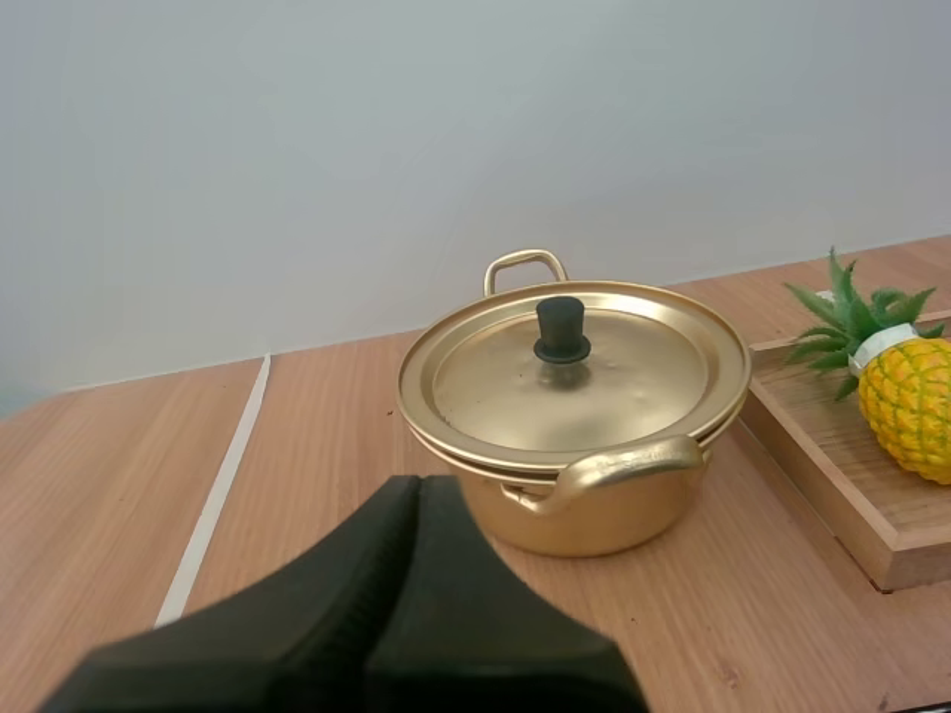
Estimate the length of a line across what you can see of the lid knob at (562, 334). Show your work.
True size ≈ 3.2 cm
Edge pixels: (562, 296), (562, 363)
Apparent size = 363 − 296 = 67 px
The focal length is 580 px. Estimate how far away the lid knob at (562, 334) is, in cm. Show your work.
Distance = focal length × true size / apparent size = 580 × 3.2 / 67 = 27.7 cm
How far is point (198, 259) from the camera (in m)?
0.448
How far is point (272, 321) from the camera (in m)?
0.482
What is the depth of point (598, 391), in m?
0.258
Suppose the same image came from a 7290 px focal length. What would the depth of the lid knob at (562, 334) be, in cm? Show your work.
Distance = focal length × true size / apparent size = 7290 × 3.2 / 67 = 348.2 cm
